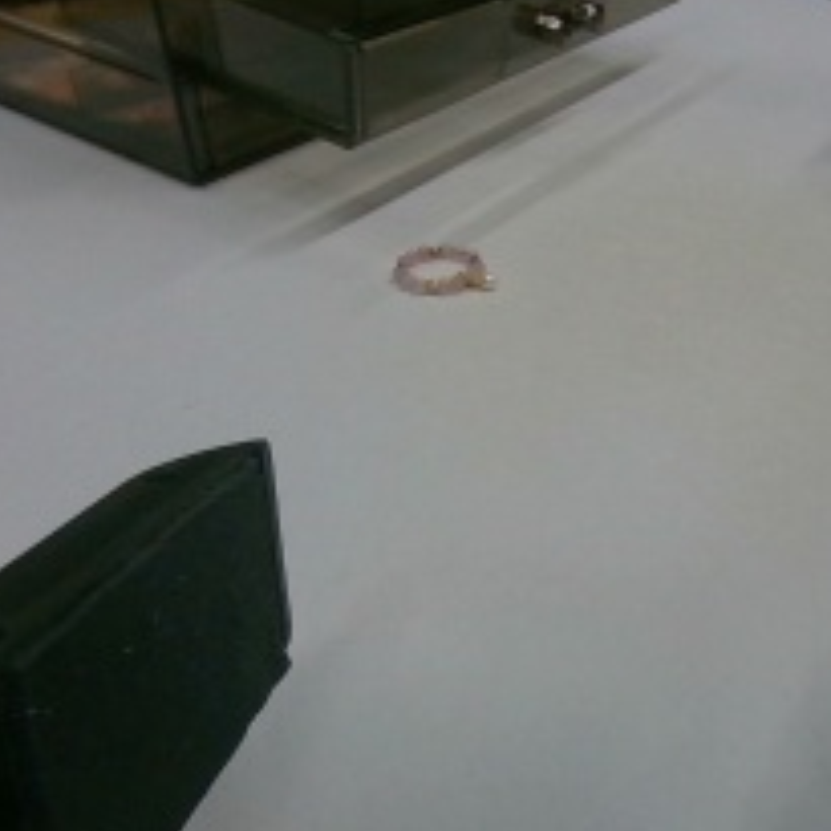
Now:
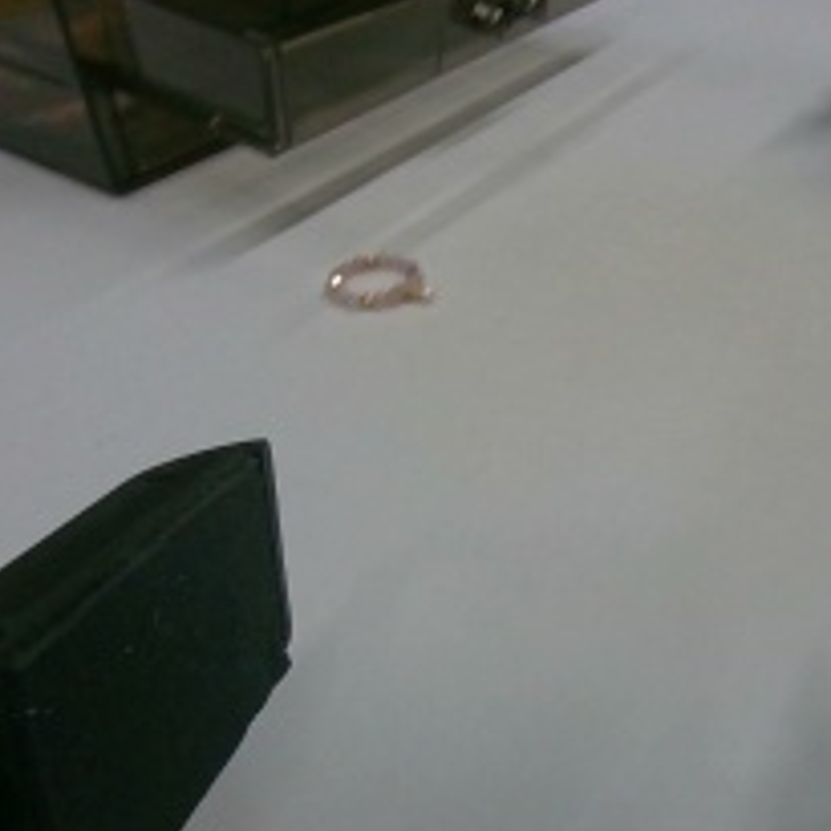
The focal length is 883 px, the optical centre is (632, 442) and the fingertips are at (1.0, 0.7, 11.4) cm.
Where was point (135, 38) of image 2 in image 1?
[222, 38]
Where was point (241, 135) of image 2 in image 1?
[319, 130]
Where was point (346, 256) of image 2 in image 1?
[411, 246]
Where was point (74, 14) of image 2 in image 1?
[171, 14]
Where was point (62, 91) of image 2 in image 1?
[153, 86]
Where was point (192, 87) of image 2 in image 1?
[274, 84]
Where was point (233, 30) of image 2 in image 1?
[317, 30]
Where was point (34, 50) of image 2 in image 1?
[129, 48]
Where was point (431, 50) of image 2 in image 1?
[495, 57]
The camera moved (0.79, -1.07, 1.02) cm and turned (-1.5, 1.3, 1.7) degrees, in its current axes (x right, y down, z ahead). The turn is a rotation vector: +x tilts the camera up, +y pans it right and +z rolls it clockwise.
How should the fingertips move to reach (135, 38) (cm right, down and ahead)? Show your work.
Same point in image 1: (222, 38)
Lens distortion: small
Corrected for the turn = (222, 38) rotated by (1.5, -1.3, -1.7) degrees = (180, 18)
Parallax in x = 180 − 135 = 45 px
Pixels from centre = 180 − 632 = -452 px
Depth = (focal length × move right − pixels from centre × move ahead) / parallax = (883 × 0.79 − (-452) × 1.02) / 45 = (697.57 − (-461.04)) / 45 = 1158.61 / 45 = 25.7 cm
Right of the camera ≈ -14.6 cm
Down from the camera ≈ -12.0 cm
From the fingertips = (right, down, depth) − fingertips = (-14.6, -12.0, 25.7) − (1.0, 0.7, 11.4) = (-15.6, -12.7, 14.3) cm
Would closing now pinch that exact spot? no
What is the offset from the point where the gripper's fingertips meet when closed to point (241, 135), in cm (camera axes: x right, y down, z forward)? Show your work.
Same point in image 1: (319, 130)
Lens distortion: small
Corrected for the turn = (319, 130) rotated by (1.5, -1.3, -1.7) degrees = (283, 111)
Parallax in x = 283 − 241 = 42 px
Pixels from centre = 283 − 632 = -349 px
Depth = (focal length × move right − pixels from centre × move ahead) / parallax = (883 × 0.79 − (-349) × 1.02) / 42 = (697.57 − (-355.98)) / 42 = 1053.55 / 42 = 25.1 cm
Right of the camera ≈ -11.2 cm
Down from the camera ≈ -8.8 cm
From the fingertips = (right, down, depth) − fingertips = (-11.2, -8.8, 25.1) − (1.0, 0.7, 11.4) = (-12.2, -9.5, 13.7) cm
Would closing now pinch that exact spot? no
